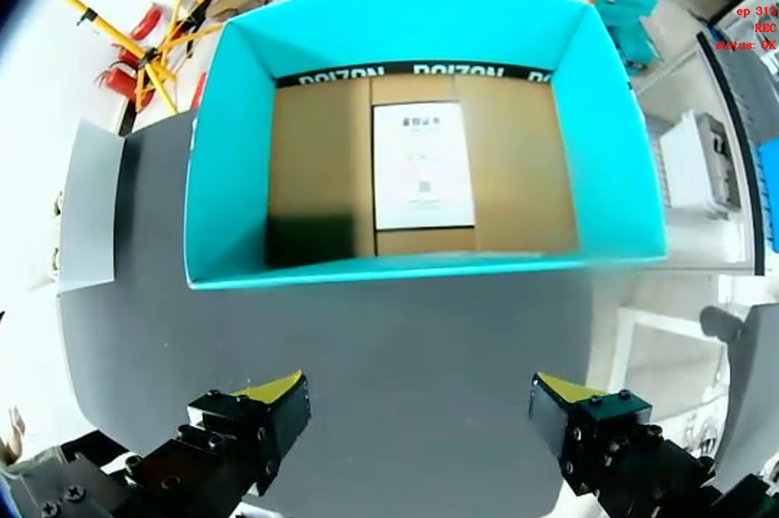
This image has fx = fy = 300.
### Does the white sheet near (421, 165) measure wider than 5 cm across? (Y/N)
Y

